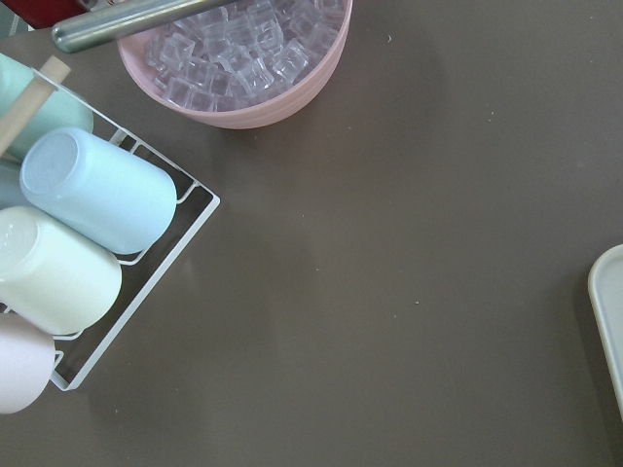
The range from the camera to point column 136, row 434 is 40.1 centimetres.
Between point column 187, row 44 and point column 102, row 80, the greater distance from the camera belongs to point column 102, row 80.
Point column 510, row 81 and point column 451, row 172 are 10.0 centimetres apart.
The distance between the camera and point column 579, row 300 comes out to 36.3 centimetres.
The distance between the camera and point column 510, row 81 comes out to 40.6 centimetres.
